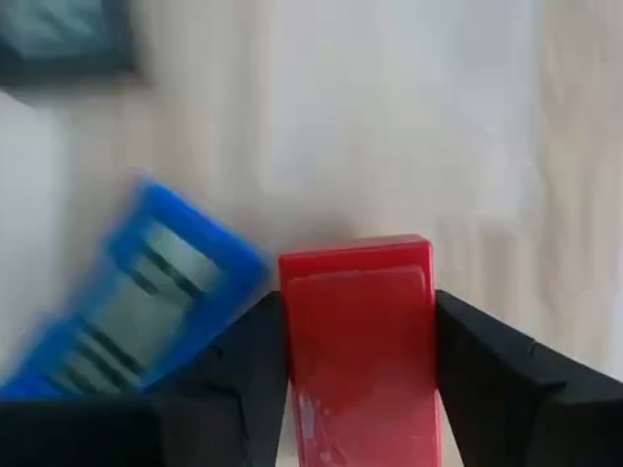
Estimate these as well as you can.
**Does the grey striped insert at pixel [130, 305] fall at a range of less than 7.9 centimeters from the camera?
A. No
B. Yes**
A

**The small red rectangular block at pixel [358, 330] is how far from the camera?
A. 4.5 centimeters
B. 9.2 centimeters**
B

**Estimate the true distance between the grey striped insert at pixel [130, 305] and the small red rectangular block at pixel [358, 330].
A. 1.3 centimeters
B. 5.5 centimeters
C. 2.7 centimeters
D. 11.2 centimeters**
B

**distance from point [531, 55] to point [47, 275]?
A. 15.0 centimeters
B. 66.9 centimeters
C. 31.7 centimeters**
A

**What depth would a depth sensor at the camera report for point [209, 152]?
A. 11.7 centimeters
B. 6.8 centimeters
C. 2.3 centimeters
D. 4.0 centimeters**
A

